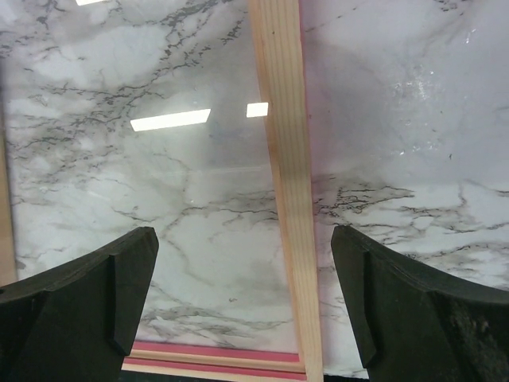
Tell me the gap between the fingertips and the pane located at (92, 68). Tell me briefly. The distance from the fingertips to the pane located at (92, 68) is 11.2 centimetres.
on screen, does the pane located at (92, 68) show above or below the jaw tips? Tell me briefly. In the picture, the pane located at (92, 68) is above the jaw tips.
